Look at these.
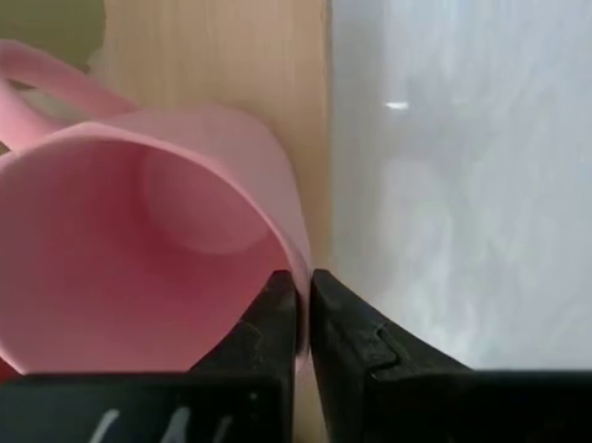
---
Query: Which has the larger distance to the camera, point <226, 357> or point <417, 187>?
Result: point <417, 187>
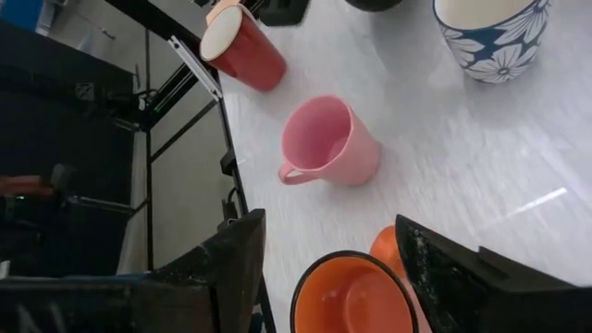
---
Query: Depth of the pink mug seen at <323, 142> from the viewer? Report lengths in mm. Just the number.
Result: 385
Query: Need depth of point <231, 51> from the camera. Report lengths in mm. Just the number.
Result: 434
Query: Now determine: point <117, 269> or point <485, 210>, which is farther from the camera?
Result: point <117, 269>
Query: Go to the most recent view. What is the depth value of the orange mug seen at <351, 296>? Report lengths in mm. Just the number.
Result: 326
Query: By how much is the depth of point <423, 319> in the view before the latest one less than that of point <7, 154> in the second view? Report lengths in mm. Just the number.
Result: 1707
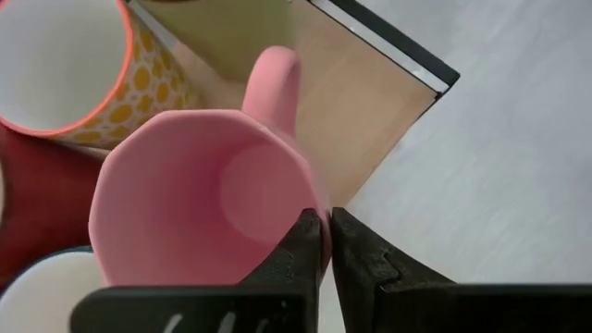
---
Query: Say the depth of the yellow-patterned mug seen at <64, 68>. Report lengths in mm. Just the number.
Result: 153
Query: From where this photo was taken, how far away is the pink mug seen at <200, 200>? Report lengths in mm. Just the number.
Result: 140
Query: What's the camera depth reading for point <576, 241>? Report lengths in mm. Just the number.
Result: 338
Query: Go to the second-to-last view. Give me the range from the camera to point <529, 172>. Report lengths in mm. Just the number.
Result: 277
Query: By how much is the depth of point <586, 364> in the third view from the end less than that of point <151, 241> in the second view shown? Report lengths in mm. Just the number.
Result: 1916
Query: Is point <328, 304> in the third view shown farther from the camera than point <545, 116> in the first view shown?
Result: yes
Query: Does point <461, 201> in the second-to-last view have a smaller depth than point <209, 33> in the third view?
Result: no
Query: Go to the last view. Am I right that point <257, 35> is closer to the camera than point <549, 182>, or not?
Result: yes
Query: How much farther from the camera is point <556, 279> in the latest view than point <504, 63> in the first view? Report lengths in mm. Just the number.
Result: 57
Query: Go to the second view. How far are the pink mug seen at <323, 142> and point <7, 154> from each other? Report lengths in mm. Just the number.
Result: 2631
